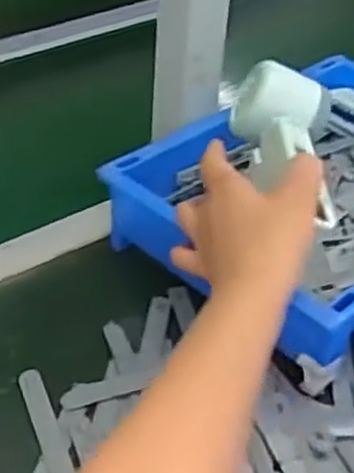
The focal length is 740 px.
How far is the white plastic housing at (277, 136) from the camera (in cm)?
48.7
